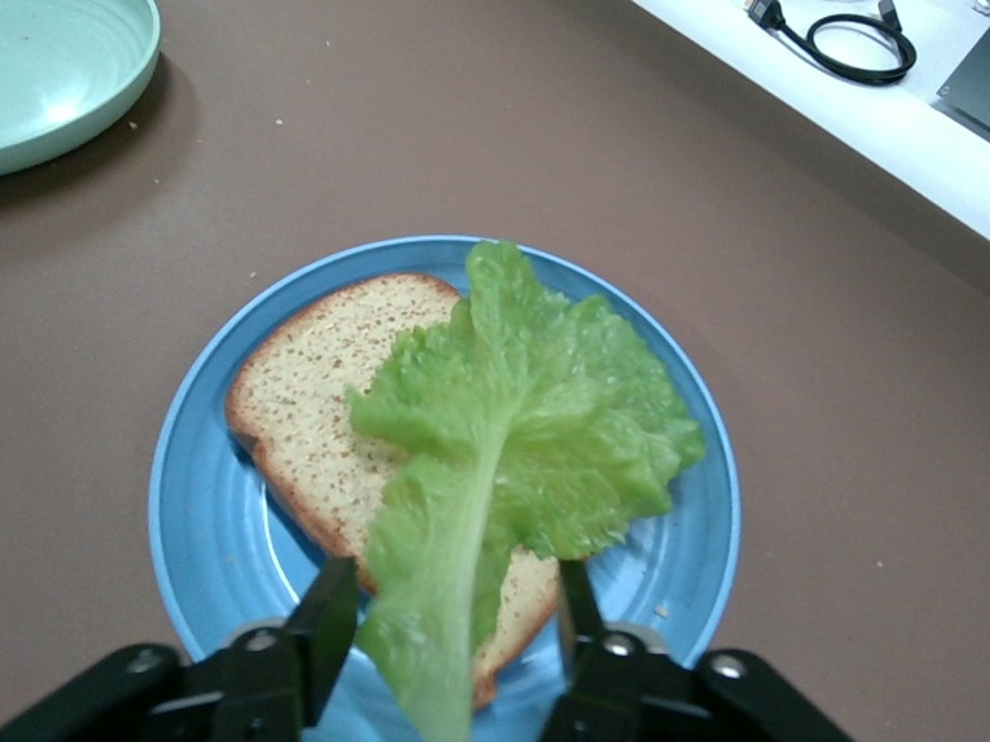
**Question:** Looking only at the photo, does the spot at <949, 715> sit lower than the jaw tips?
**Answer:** yes

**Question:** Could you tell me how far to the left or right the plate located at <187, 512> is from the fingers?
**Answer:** left: 9 cm

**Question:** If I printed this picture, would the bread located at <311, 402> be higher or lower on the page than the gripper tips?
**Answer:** higher

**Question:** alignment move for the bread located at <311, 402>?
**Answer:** left: 5 cm and up: 4 cm

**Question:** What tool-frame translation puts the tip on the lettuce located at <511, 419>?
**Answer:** right: 1 cm, up: 4 cm and forward: 3 cm

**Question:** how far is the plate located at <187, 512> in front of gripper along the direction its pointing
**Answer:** 3 cm

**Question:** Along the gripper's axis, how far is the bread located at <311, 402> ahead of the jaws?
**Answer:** 5 cm

